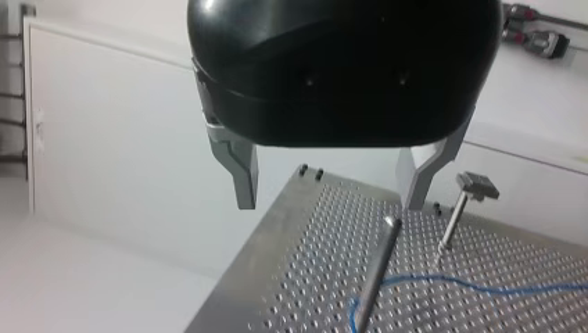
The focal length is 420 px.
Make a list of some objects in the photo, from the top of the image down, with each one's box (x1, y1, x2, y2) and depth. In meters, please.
metal rod: [539, 14, 588, 31], 1.175 m
metal rod: [0, 155, 26, 164], 1.712 m
metal post with clamp: [438, 172, 499, 261], 0.525 m
metal rod: [438, 191, 469, 254], 0.580 m
metal rod: [355, 216, 402, 333], 0.276 m

